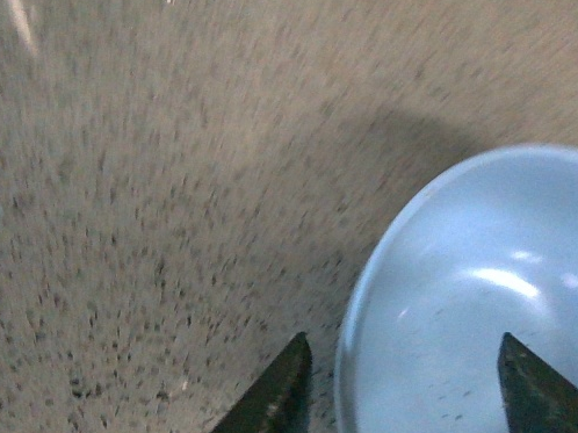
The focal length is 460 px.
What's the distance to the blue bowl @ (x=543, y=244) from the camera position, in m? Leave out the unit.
0.160
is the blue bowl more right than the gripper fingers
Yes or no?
Yes
